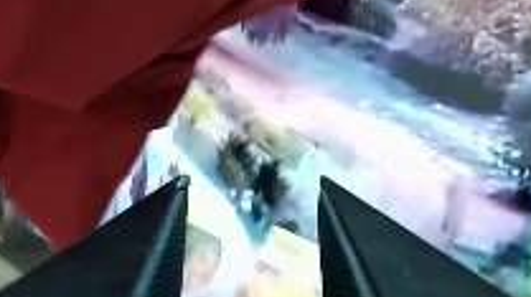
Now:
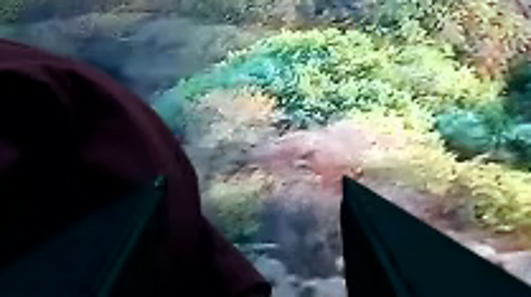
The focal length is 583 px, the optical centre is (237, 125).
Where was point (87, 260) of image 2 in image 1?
on the gripper
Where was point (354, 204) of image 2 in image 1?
on the gripper
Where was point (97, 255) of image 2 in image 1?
on the gripper
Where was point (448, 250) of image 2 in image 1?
on the gripper
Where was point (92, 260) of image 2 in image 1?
on the gripper
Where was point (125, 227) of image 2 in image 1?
on the gripper
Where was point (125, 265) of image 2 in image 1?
on the gripper
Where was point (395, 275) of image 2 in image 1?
on the gripper
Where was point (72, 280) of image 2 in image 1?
on the gripper
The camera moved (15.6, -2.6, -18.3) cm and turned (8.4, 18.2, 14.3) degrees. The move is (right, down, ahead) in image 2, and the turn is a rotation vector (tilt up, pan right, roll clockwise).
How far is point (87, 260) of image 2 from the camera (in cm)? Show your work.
In image 1: it moves with the camera, so can't triangulate
Estimated depth ~ 11.2 cm
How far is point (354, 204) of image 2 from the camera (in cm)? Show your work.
In image 1: it moves with the camera, so can't triangulate
Estimated depth ~ 14.7 cm
